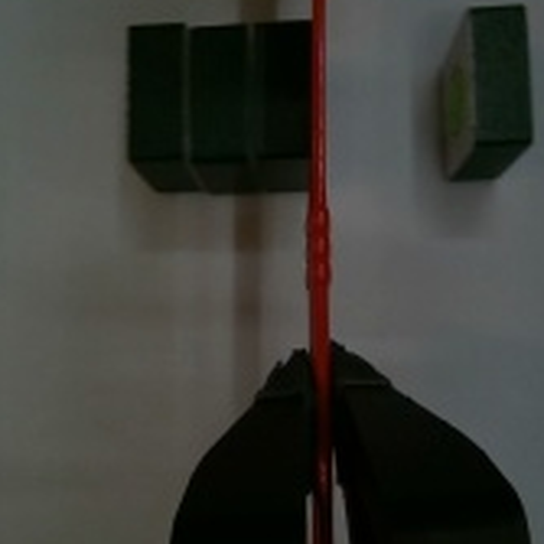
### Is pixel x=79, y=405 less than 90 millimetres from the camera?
No

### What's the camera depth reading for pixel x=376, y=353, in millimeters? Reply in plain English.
203 millimetres from the camera.

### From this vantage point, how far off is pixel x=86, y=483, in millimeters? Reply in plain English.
Somewhere near 206 millimetres.

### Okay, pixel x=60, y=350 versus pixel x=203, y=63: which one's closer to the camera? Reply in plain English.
Pixel x=203, y=63, by the look of it.

